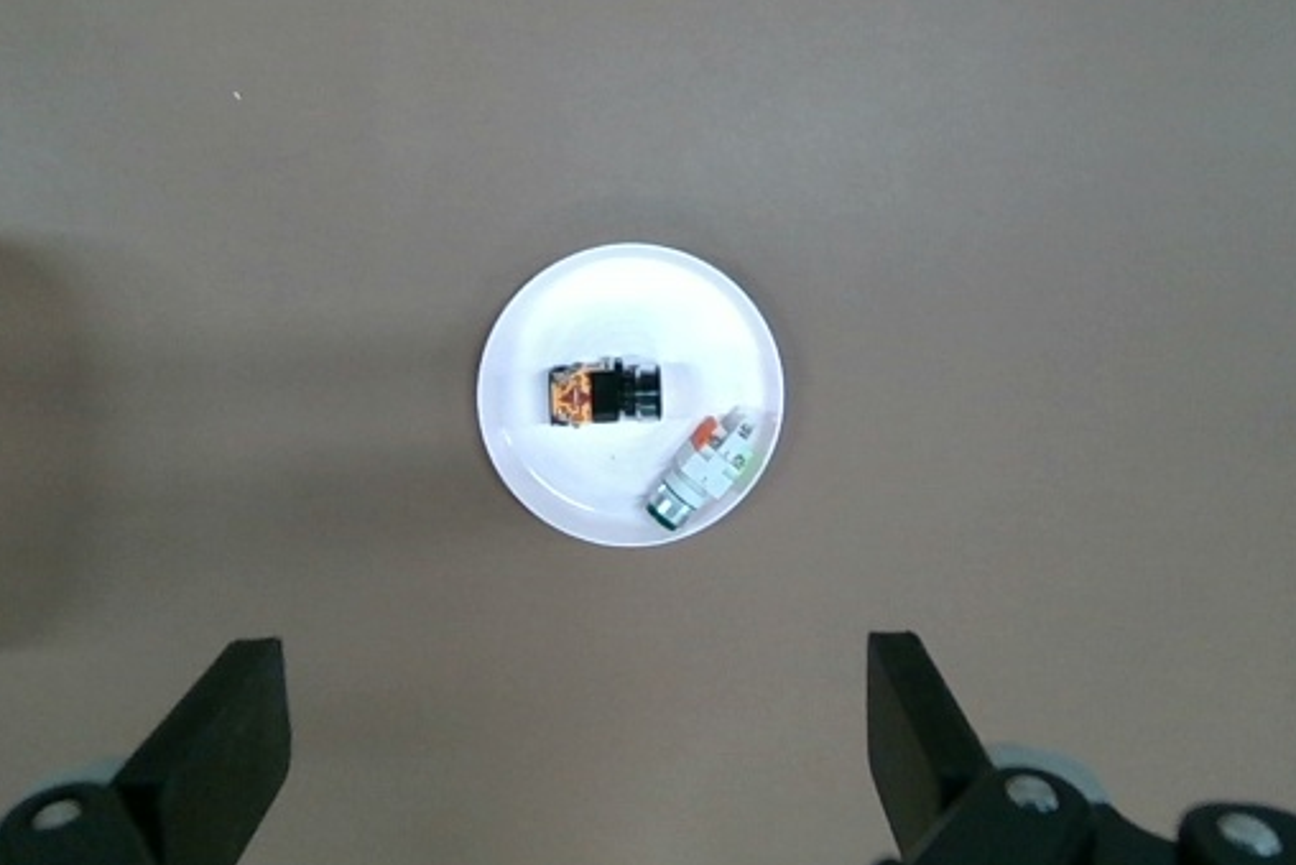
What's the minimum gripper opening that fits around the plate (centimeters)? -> About 18.5 cm across.
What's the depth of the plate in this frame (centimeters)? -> Approximately 60.6 cm.
